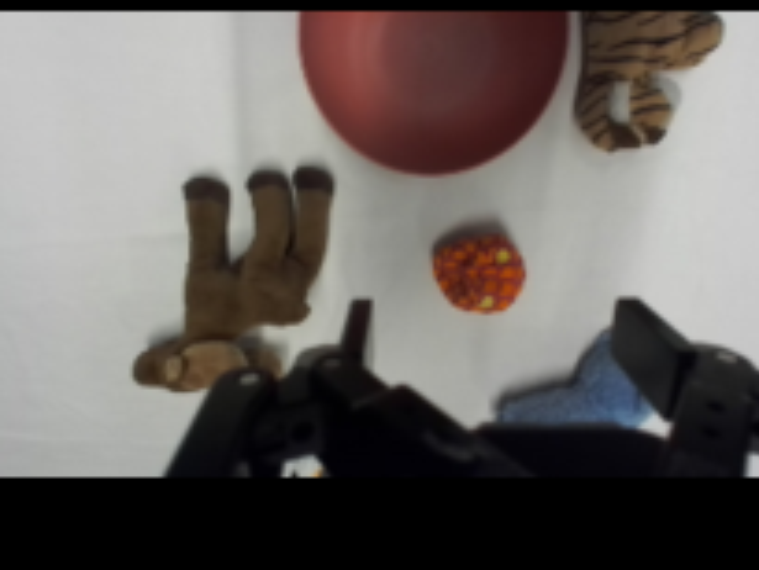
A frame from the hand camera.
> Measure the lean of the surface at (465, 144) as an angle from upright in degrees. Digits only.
30
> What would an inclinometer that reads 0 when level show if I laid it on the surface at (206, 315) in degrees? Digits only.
7
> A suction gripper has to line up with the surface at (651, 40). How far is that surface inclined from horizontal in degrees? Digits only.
23
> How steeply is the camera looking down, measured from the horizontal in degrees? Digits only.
66
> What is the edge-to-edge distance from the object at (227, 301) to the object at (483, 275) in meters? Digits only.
0.09
